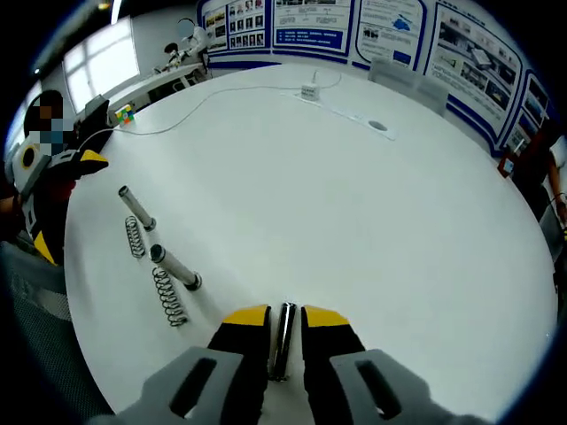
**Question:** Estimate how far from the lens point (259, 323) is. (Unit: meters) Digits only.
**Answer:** 0.085

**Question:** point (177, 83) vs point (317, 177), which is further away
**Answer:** point (177, 83)

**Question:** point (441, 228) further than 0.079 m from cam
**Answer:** Yes

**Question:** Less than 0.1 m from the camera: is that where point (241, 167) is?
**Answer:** No

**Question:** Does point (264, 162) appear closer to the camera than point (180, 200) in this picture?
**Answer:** No

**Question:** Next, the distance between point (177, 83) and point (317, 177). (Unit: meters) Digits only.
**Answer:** 2.317

